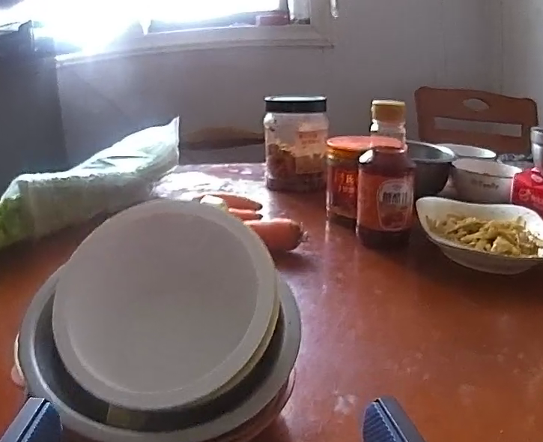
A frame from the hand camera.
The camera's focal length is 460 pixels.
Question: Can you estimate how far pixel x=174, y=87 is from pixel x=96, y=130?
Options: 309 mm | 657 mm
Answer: 309 mm

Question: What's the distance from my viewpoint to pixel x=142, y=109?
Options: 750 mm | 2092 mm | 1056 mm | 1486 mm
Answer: 1486 mm

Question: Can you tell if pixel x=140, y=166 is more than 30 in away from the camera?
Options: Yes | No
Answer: No

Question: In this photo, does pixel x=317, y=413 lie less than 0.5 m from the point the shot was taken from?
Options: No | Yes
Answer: Yes

